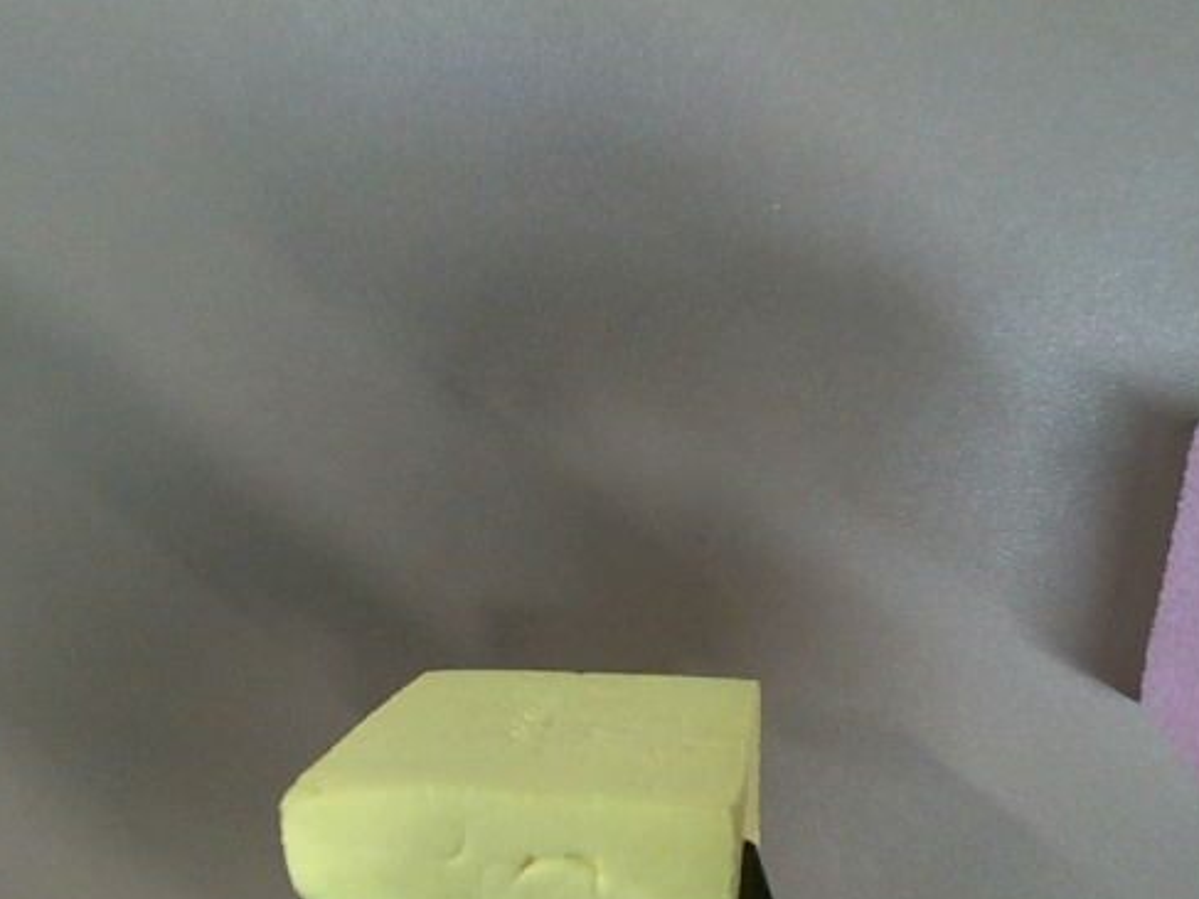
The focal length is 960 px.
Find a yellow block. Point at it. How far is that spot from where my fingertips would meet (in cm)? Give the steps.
Where the fingertips would meet: at (546, 880), depth ≈ 16.4 cm
Yellow block: at (513, 843), depth ≈ 11.6 cm
Forward = object depth - fingertip depth = 11.6 - 16.4 = -4.8 cm
Right of the fingertips ≈ -0.1 cm
Down from the fingertips ≈ -2.2 cm
Total distance = √(forward² + right² + down²) = √((-4.8)² + (-0.1)² + (-2.2)²) = 5.3 cm
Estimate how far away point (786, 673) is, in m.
0.212
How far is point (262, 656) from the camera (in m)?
0.247
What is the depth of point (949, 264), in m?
0.188
